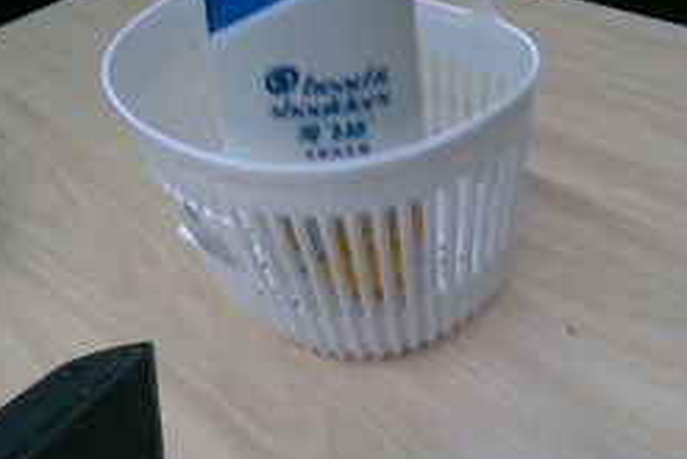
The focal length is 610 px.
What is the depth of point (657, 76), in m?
0.355
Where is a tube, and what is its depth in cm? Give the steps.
Pixel: (321, 68)
Edge pixels: (209, 73), (418, 73)
Size in pixels = 418 - 209 = 209 px
Physical size: about 5.7 cm
Depth = focal length * physical size / size in pixels = 610 * 5.7 / 209 = 16.6 cm
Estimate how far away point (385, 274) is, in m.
0.203
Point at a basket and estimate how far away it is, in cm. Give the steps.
Pixel: (362, 282)
Edge pixels: (155, 173), (525, 170)
Size in pixels = sqrt((525 - 155)^2 + (173 - 170)^2) = 370 px
Physical size: about 12.5 cm
Depth = focal length * physical size / size in pixels = 610 * 12.5 / 370 = 20.6 cm
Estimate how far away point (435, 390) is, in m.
0.237
